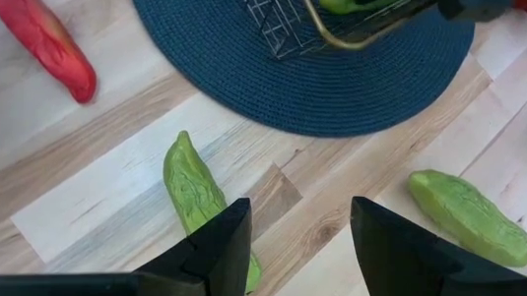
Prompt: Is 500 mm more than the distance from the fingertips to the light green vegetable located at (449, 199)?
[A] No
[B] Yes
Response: B

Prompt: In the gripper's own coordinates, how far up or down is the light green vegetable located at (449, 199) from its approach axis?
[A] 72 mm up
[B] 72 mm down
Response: B

